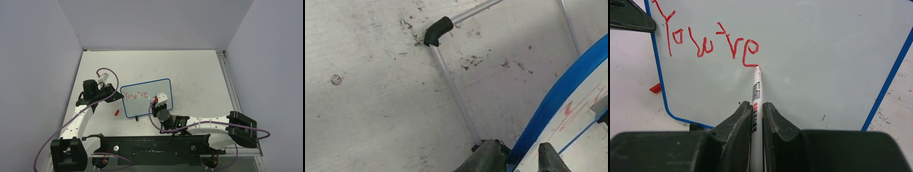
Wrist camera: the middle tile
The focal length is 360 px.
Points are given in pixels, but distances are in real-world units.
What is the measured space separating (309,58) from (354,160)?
0.069 metres

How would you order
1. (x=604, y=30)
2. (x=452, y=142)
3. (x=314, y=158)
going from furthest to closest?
1. (x=604, y=30)
2. (x=452, y=142)
3. (x=314, y=158)

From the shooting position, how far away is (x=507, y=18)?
315 millimetres

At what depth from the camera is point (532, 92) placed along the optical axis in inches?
12.90

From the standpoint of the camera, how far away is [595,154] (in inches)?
14.63

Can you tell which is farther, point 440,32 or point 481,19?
point 481,19

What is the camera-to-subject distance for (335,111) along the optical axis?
24.4 cm

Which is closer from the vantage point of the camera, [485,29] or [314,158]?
[314,158]

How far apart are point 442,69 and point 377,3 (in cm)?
6.2

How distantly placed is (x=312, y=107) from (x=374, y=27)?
0.065 m

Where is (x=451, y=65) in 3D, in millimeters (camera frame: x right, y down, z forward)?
(-3, -15, 286)

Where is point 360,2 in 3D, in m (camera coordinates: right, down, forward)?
(-0.060, -0.054, 0.254)

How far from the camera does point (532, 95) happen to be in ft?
1.075

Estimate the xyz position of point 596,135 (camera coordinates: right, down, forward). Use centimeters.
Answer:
(15.4, 5.4, 37.2)

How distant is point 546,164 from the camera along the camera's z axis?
107mm

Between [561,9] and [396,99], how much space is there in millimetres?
188

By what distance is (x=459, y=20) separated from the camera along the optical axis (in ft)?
0.952

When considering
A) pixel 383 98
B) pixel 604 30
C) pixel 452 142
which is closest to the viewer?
pixel 383 98

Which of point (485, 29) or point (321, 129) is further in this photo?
point (485, 29)

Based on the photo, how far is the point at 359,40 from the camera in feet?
0.832

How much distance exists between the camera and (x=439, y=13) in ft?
0.927

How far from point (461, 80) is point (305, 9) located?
4.48 inches
